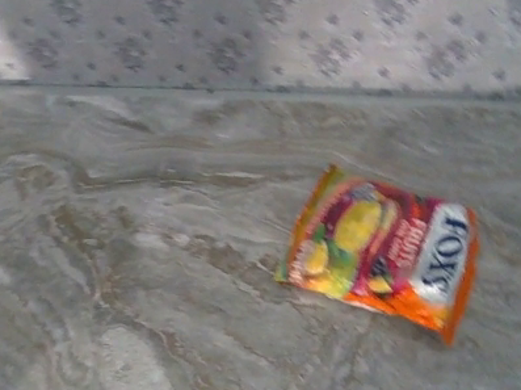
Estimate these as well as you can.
wondering how long the packet at 375,246 is
A rough figure will do.
Answer:
Roughly 6 inches at its longest.
Ignore everything else; how wide is the packet at 375,246? A rough figure will do.
Answer:
Around 4 inches across.
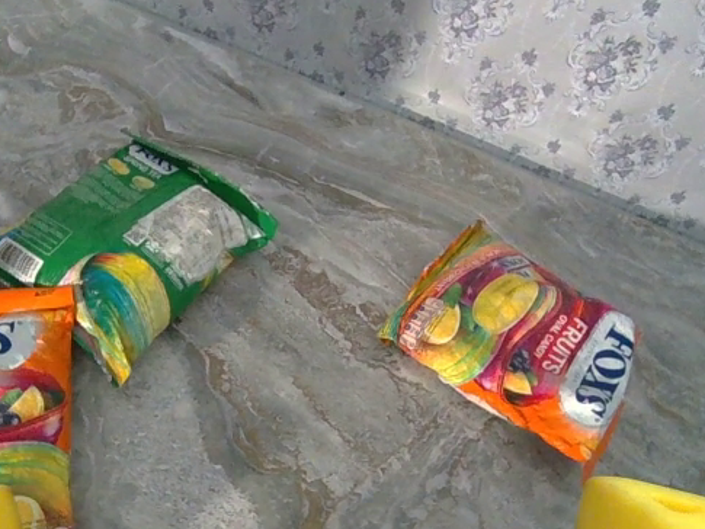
wondering how long the orange-yellow packet at 540,352 is
A rough figure will do.
Answer:
Roughly 6 inches at its longest.
